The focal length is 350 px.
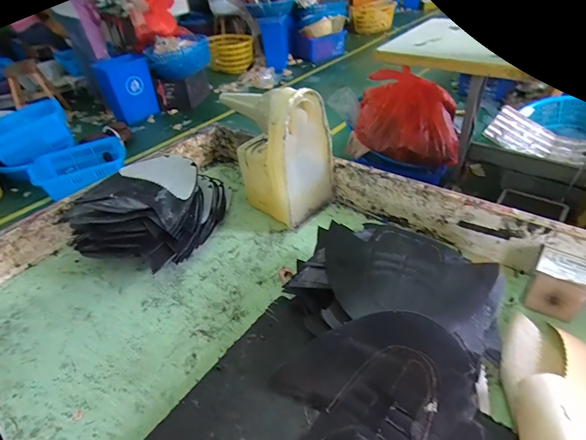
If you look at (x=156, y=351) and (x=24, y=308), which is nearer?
(x=156, y=351)

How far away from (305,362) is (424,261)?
17.8 cm

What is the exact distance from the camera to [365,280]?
1.257 feet

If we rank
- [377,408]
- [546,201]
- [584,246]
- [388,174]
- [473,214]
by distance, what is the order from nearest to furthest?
[377,408] < [584,246] < [473,214] < [388,174] < [546,201]

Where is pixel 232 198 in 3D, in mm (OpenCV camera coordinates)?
(-112, -39, 639)

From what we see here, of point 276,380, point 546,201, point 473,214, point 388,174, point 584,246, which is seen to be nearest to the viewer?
point 276,380

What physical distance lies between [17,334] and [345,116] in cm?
155.1

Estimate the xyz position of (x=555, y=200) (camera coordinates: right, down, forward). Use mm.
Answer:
(1167, -85, 1554)

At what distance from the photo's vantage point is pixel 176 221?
0.478 metres

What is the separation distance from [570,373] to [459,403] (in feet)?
0.411

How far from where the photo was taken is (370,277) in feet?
1.265

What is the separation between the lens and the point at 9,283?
545 millimetres

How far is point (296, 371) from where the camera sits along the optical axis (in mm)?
334

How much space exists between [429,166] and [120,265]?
136.0 cm

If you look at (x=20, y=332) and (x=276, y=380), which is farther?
(x=20, y=332)

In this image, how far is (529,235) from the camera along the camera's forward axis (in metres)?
0.428

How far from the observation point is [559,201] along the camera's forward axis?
1.565 metres

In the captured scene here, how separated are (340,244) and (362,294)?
7.3 cm

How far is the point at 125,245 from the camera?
1.599 feet

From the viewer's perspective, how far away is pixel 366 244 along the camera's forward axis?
1.376 feet

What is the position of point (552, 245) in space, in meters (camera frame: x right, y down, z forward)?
(0.309, 0.030, 0.415)

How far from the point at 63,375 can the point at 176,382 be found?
0.472ft

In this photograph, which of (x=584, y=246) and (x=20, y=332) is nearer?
(x=584, y=246)
